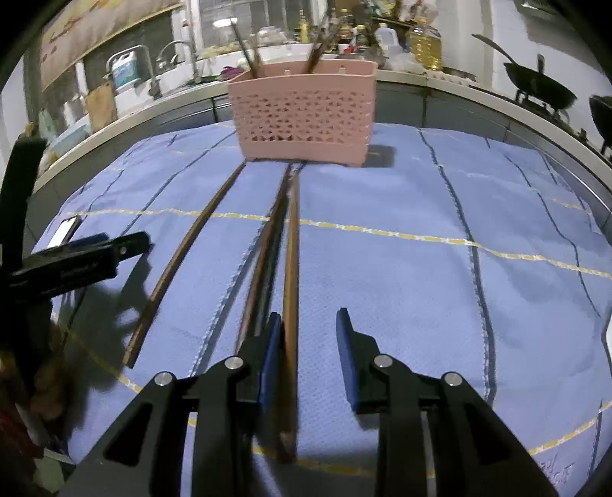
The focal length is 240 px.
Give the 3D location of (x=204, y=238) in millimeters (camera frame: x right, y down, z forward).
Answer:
(-86, -19, 181)

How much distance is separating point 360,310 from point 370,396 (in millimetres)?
72

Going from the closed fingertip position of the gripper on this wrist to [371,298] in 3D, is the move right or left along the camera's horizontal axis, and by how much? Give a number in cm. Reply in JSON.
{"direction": "right", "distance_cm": 3.7}

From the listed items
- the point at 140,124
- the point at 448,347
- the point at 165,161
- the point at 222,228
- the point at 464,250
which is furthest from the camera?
the point at 140,124

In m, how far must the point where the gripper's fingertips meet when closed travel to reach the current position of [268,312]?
0.026

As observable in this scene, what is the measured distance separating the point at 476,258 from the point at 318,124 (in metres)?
0.195

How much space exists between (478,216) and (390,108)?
2.380 ft

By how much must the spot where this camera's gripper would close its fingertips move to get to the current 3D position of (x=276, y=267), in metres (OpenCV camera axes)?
(-0.023, -0.033, 0.029)

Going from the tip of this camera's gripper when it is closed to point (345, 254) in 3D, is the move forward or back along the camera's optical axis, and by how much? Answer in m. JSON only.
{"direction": "forward", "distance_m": 0.032}

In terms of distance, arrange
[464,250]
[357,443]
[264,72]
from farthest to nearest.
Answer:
[264,72]
[464,250]
[357,443]

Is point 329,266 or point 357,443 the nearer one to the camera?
point 357,443

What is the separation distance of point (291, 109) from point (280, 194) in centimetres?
9.7

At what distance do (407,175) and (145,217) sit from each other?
28.9 centimetres

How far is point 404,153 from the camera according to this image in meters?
0.271

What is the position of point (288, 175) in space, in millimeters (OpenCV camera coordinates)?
(-21, -90, 235)

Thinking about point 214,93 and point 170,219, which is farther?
point 214,93

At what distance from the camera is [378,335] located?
0.122 m

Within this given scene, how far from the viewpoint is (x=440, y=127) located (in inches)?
25.90

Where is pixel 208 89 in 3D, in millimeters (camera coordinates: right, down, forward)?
(-293, -504, 506)

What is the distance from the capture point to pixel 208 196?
222 millimetres

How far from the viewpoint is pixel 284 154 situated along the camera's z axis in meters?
0.253

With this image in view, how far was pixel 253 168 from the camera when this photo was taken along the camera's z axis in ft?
0.834

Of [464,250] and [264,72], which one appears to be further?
[264,72]

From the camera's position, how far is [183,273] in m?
0.159

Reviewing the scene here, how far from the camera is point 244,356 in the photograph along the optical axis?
0.081m

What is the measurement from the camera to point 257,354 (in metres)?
0.082

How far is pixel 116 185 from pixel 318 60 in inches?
14.19
